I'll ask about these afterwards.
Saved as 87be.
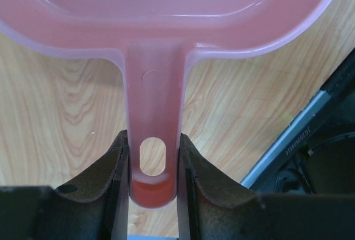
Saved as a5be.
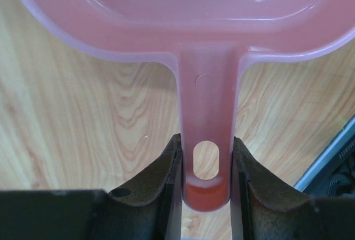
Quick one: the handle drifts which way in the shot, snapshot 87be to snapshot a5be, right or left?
Right.

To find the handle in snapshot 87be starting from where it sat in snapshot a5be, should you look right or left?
Left.

